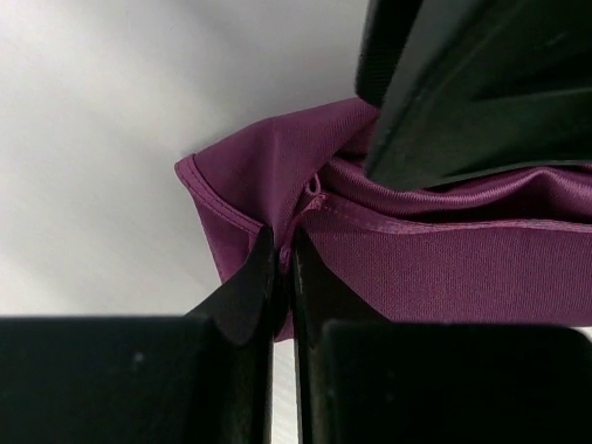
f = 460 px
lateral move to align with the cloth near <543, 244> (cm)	right 8
